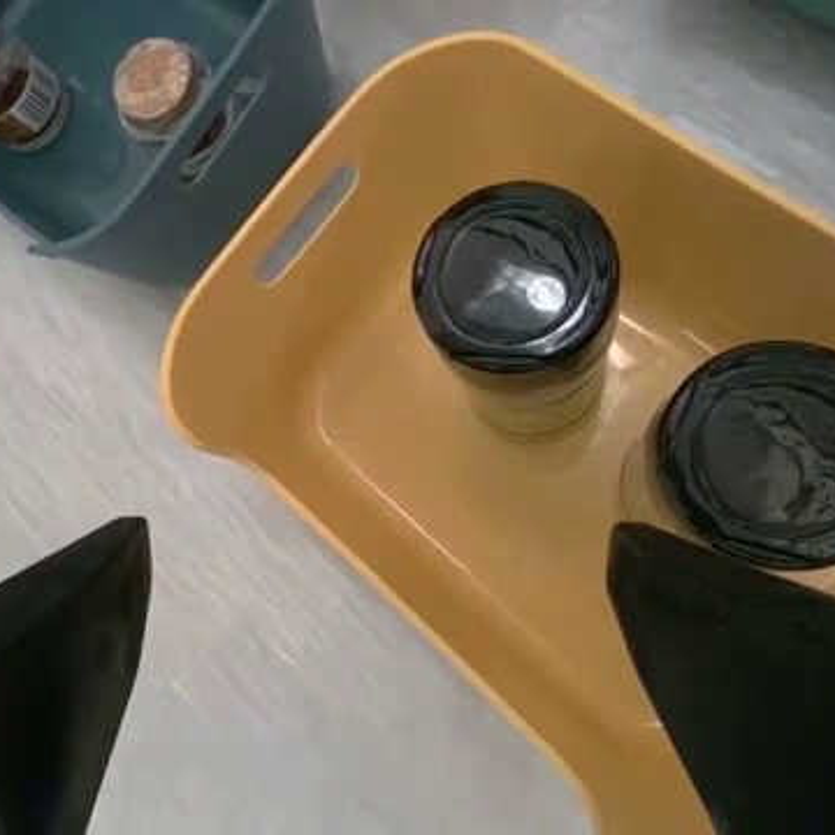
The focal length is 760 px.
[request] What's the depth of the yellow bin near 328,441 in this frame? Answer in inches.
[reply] 10.7
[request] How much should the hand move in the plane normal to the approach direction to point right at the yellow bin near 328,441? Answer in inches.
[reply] 0.2 left and 1.9 down
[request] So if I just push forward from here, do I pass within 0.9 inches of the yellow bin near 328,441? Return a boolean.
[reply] false
